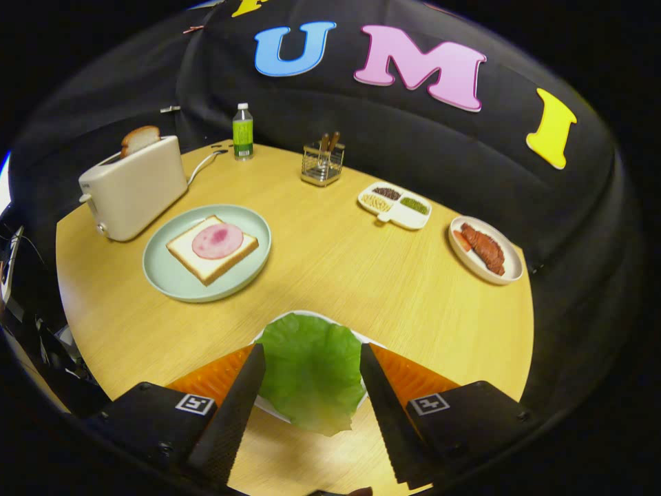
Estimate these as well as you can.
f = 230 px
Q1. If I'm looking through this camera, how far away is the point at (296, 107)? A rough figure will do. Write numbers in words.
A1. Fifty-nine centimetres

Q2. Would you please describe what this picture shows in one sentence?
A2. A gripper holds a green leafy piece, apparently lettuce, over a wooden table set with various foods, dishes and a kitchen appliance, in front of a black backdrop with colourful letters.

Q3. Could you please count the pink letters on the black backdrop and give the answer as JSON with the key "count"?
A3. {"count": 1}

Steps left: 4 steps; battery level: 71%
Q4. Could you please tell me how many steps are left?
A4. 4 steps

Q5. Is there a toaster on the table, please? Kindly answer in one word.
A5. Yes

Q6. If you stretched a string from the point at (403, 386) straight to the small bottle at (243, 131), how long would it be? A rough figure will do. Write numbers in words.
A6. Seventy-one centimetres

